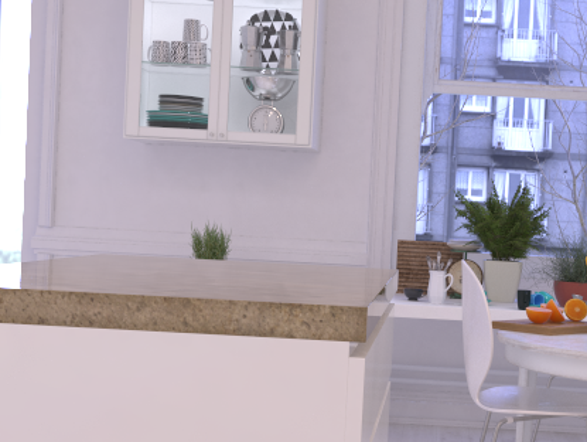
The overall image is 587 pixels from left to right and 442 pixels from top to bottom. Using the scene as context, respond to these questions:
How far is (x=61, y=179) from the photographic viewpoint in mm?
6023

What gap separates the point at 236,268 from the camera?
8.03ft

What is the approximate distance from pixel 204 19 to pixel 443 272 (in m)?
1.57

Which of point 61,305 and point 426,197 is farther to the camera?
point 426,197

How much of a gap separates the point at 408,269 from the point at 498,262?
0.48 m

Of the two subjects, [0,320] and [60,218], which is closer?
[0,320]

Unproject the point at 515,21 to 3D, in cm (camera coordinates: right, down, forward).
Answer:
(105, -95, 592)

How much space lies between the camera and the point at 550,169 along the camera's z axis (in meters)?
9.04

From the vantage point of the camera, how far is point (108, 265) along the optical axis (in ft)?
7.63

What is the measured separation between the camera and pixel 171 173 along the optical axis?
5.97 m

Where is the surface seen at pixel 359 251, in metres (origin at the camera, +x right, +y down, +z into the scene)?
(0.31, 0.14, 5.85)

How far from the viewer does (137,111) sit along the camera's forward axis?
220 inches

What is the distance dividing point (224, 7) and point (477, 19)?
1.24 m

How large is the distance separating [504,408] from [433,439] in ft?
6.18

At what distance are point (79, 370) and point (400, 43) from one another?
4395 mm

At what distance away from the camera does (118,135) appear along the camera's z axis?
5.99 m

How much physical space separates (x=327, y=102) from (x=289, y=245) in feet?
2.26

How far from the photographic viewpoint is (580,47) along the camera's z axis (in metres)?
5.89

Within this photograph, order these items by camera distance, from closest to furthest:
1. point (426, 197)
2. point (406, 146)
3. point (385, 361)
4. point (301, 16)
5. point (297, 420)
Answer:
point (297, 420) < point (385, 361) < point (301, 16) < point (406, 146) < point (426, 197)

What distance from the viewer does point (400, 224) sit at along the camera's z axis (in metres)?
5.88

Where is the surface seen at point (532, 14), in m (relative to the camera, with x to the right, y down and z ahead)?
(1.13, -0.98, 5.91)

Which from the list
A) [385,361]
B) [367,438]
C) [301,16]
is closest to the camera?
[367,438]
